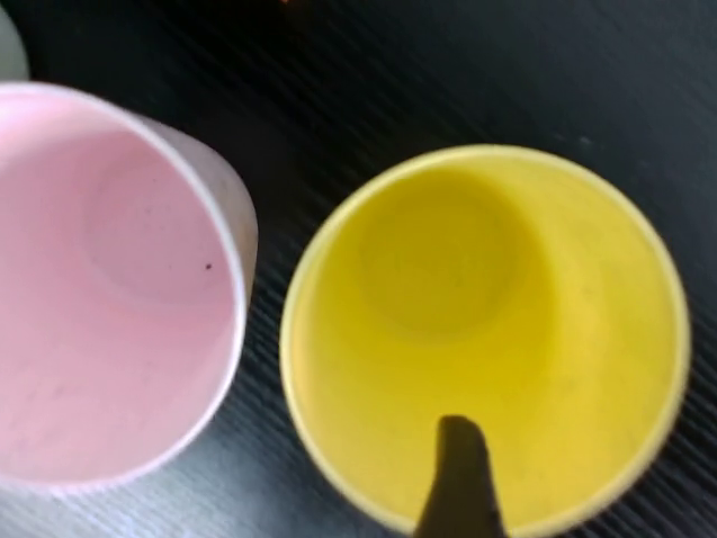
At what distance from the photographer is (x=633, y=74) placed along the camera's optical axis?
20.6 cm

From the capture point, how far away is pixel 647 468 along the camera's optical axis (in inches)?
9.24

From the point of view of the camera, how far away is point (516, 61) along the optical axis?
203 millimetres

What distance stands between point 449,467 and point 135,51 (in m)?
0.160

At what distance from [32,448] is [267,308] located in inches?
3.39

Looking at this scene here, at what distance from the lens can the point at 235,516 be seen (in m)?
0.238

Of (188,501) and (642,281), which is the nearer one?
(642,281)

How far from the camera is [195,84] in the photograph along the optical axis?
0.667ft

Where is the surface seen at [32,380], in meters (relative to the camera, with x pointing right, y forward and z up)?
(-0.079, 0.166, -0.027)

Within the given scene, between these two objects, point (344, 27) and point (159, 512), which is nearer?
point (344, 27)

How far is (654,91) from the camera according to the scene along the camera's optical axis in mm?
207

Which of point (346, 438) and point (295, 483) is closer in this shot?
point (346, 438)

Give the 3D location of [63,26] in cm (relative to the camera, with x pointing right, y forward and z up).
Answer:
(-8.6, 19.9, 7.1)

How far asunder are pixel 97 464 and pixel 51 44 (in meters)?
0.125

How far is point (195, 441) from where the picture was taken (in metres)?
0.231

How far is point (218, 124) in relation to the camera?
0.206 meters
